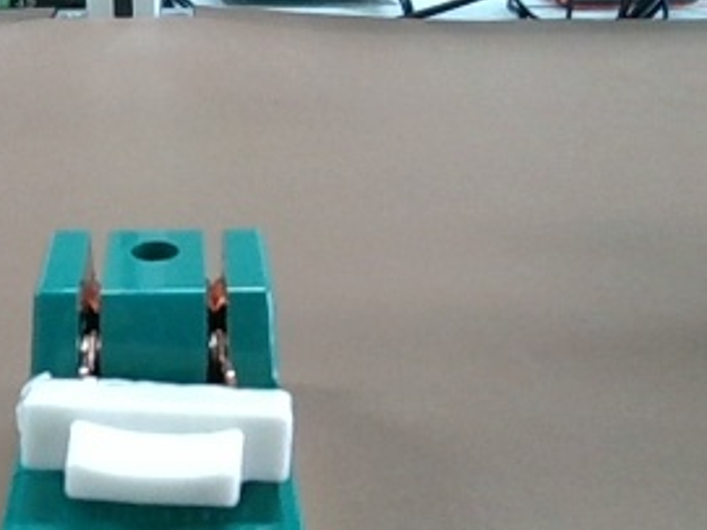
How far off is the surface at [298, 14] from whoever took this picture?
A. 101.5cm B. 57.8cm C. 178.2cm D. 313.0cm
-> B
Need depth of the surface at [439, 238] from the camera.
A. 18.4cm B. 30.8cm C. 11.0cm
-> B
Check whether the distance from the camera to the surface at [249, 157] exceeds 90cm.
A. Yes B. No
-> B
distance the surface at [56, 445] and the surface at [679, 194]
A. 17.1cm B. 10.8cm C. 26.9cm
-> C
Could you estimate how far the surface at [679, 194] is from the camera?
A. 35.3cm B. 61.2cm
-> A
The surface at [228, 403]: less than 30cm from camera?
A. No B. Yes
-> B
